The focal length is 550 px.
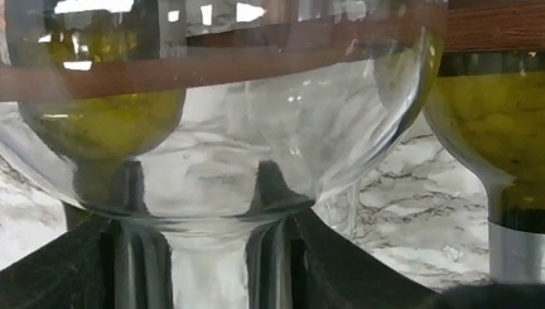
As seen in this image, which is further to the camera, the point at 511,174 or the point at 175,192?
the point at 511,174

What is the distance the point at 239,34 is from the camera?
7.8 centimetres

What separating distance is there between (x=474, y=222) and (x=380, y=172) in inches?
2.35

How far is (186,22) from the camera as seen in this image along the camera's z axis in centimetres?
7.6

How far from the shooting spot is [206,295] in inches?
4.20

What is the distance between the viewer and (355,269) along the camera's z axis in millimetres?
89

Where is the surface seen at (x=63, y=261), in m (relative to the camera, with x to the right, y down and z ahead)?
(-0.035, 0.018, 0.089)

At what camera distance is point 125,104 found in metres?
0.08

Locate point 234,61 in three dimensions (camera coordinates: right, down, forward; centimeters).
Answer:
(-0.6, -1.4, 7.9)

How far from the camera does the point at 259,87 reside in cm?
8.1

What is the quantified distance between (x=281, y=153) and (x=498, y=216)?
111 mm

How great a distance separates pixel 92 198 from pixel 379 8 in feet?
0.19

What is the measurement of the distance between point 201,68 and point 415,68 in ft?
0.13

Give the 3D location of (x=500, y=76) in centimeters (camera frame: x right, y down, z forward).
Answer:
(6.0, -2.1, 14.8)

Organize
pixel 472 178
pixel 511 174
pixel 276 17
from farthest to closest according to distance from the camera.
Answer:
pixel 472 178, pixel 511 174, pixel 276 17

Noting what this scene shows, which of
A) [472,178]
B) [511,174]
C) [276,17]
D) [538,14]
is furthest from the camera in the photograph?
[472,178]

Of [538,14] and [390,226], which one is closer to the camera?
[538,14]

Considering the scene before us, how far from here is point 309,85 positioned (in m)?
0.08

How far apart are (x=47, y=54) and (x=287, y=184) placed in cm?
4.3

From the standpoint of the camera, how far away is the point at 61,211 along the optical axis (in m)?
0.39

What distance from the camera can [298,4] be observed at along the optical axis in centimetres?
8.0

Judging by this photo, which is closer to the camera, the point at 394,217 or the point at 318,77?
the point at 318,77

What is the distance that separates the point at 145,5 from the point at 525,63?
0.11 metres
